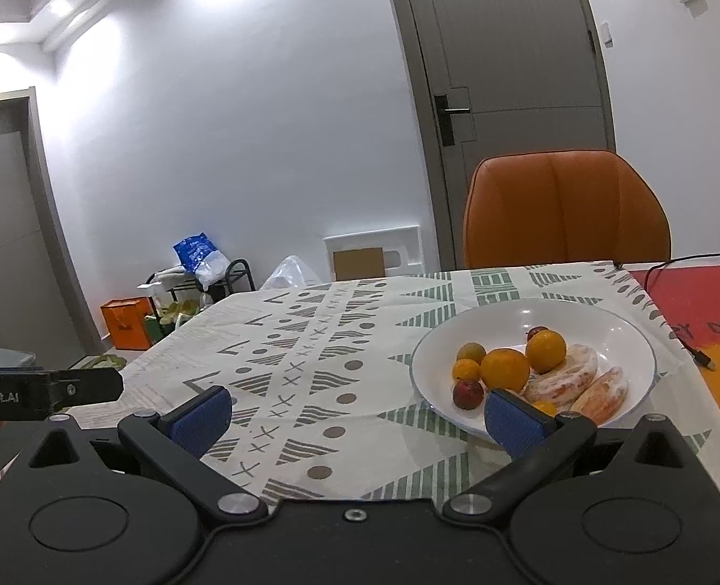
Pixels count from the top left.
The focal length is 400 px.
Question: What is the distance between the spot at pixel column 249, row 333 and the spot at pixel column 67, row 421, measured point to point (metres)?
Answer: Approx. 0.468 m.

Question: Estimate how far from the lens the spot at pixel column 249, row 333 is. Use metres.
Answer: Approx. 0.532 m.

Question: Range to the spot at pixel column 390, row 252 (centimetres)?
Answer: Approx. 183.9 cm.

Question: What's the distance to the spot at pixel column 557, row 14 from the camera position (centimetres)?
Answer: Approx. 126.0 cm.

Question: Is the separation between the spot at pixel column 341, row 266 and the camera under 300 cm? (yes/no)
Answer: Yes.

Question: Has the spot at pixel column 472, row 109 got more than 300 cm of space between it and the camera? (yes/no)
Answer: No.

